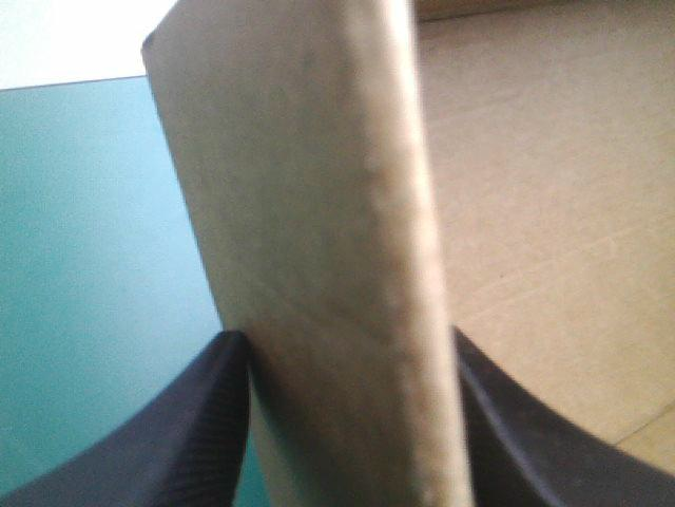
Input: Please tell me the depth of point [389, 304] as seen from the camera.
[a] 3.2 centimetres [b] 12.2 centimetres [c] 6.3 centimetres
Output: [c] 6.3 centimetres
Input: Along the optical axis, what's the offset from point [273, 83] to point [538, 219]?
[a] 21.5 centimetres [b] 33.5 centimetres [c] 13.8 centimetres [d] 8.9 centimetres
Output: [c] 13.8 centimetres
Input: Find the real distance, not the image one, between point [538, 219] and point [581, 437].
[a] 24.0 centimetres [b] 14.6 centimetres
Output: [b] 14.6 centimetres
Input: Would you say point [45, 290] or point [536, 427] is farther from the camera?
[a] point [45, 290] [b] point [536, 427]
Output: [a] point [45, 290]
